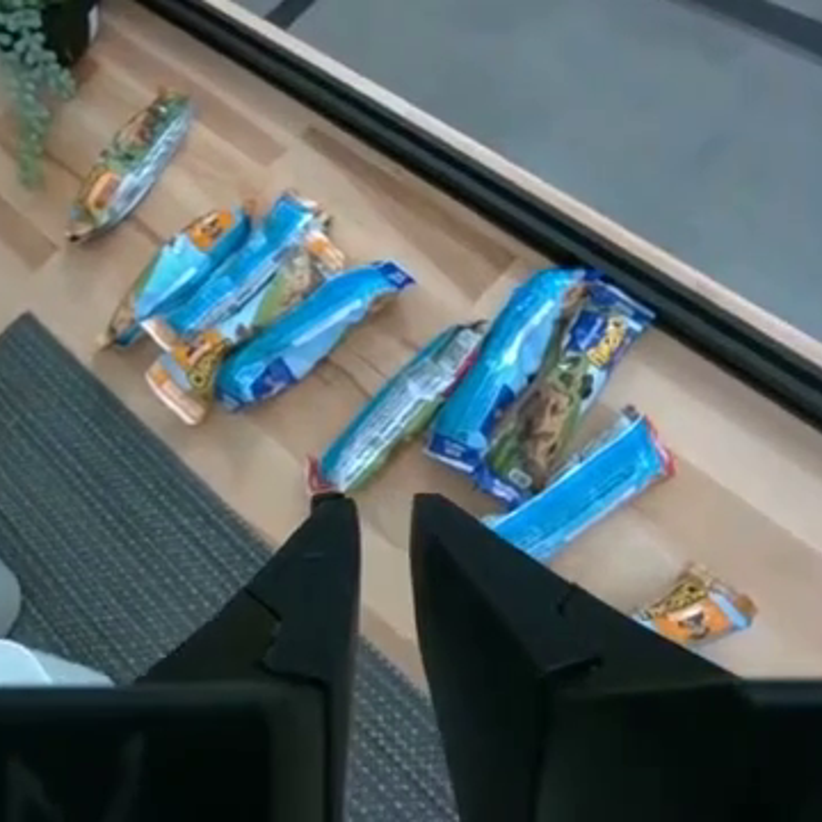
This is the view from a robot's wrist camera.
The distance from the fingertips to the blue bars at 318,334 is thirty-one centimetres.
